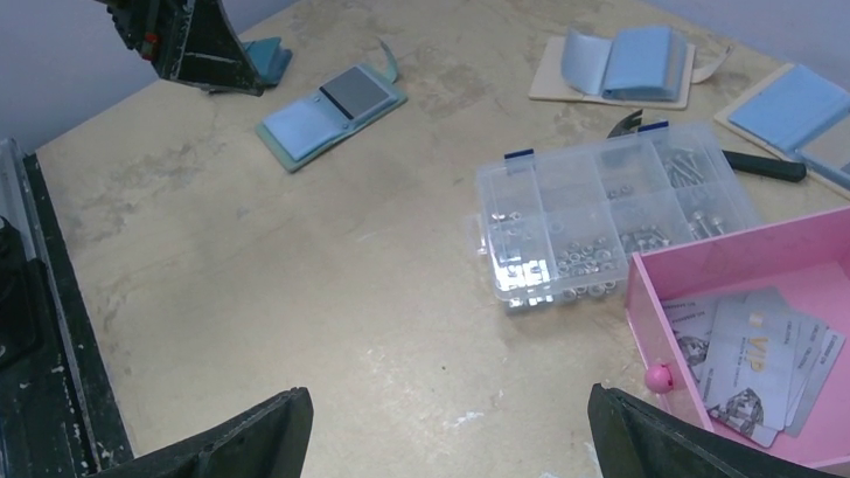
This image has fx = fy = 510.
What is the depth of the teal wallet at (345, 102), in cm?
61.6
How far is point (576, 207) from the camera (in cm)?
41.0
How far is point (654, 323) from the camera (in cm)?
32.5
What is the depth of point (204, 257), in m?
0.514
